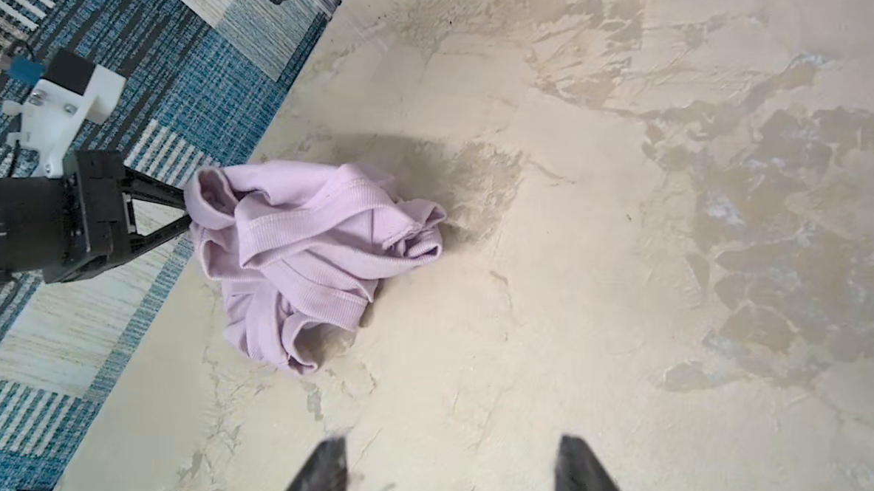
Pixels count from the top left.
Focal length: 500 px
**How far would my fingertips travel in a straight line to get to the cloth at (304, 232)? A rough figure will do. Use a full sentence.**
The gap between the jaw tips and the cloth at (304, 232) is about 28 centimeters.

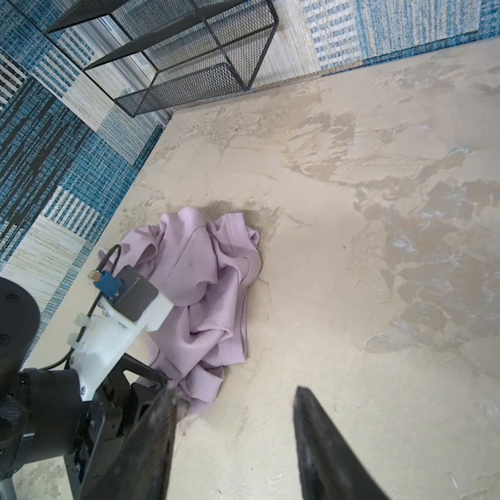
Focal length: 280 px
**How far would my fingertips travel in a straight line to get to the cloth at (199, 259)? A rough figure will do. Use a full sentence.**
The gap between the jaw tips and the cloth at (199, 259) is about 23 centimeters.

